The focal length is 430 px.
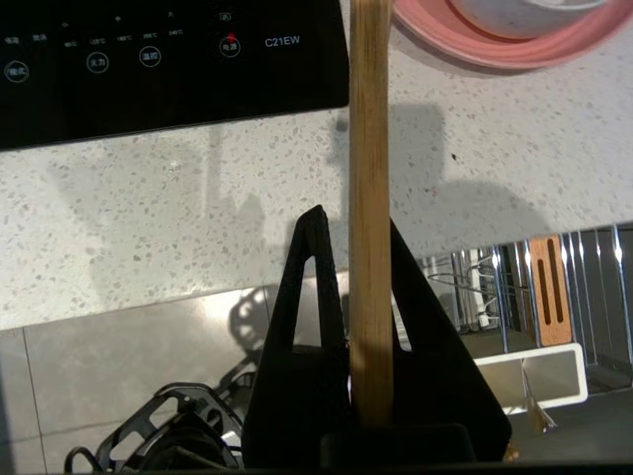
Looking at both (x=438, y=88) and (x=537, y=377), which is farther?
(x=537, y=377)

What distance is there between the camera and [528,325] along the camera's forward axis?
556 millimetres

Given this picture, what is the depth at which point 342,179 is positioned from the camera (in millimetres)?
268

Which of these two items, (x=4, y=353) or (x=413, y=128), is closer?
(x=413, y=128)

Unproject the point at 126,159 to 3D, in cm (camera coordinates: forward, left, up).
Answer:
(26.1, 11.7, 4.8)

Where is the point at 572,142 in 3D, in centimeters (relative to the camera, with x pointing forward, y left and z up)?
(27.7, -16.6, 6.1)

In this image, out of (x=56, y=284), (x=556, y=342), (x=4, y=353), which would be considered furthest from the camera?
(x=4, y=353)

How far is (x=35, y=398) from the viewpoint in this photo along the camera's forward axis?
1077 millimetres

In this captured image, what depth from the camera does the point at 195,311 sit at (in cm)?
110.8

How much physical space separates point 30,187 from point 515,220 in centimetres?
30.2

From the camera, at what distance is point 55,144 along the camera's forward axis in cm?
25.4

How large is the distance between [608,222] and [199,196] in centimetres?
26.1

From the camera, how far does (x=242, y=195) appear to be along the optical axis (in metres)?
0.265

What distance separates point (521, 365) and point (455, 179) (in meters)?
0.381

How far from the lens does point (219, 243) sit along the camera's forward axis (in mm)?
262

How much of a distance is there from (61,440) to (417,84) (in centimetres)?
124.2

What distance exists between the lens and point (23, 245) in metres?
0.254
